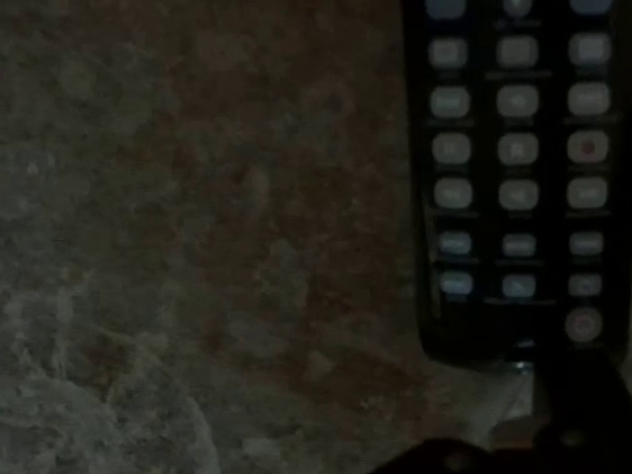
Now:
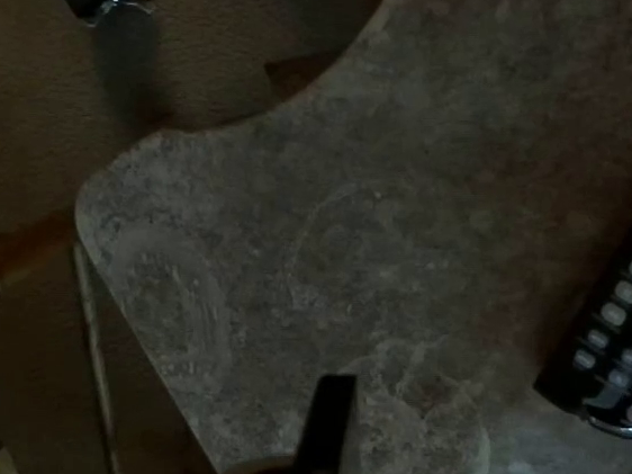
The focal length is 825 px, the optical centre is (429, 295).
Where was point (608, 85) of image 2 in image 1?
out of view
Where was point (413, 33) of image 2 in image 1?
out of view
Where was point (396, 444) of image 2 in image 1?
[83, 446]
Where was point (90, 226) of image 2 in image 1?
out of view
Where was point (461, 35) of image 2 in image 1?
out of view
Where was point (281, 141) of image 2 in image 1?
out of view
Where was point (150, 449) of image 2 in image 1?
out of view
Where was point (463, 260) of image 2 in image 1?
[74, 149]
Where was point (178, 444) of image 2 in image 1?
out of view
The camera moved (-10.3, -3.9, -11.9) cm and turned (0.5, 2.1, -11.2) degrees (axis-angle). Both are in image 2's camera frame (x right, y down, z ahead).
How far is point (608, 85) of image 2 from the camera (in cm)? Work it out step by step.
Same point in image 1: out of view, so can't triangulate
Estimated depth ≈ 29.5 cm
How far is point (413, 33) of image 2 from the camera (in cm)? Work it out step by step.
Same point in image 1: out of view, so can't triangulate
Estimated depth ≈ 30.0 cm
